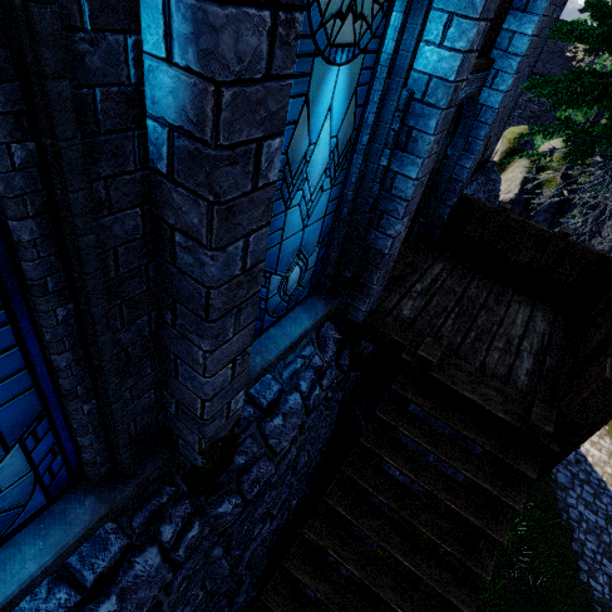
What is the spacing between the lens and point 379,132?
12.2 feet

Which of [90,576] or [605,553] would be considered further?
[605,553]

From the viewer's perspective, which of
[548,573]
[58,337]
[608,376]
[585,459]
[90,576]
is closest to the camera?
[58,337]

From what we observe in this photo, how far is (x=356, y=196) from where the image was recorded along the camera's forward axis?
416 cm

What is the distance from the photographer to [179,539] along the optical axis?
362 cm

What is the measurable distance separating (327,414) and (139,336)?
410 cm

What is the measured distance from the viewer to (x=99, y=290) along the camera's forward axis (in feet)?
6.04

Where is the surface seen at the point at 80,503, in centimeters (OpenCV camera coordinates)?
(-154, 134, 280)

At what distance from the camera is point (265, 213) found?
2.06 metres

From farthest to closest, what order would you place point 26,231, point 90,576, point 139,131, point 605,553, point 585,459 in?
point 585,459 > point 605,553 > point 90,576 > point 139,131 > point 26,231

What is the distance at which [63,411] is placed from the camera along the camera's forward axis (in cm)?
234

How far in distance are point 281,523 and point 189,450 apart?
3419mm

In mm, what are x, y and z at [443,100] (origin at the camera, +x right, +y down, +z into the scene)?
(1295, -1941, 3701)

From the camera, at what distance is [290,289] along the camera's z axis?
13.8 feet

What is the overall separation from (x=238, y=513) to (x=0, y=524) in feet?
7.51

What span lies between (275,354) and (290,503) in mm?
2962

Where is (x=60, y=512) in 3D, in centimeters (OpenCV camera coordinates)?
(-163, 136, 273)

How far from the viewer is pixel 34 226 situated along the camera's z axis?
1.55m

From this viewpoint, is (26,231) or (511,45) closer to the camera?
(26,231)

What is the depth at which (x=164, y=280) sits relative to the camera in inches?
88.4

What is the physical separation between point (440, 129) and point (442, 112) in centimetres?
22

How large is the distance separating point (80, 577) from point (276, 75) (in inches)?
143
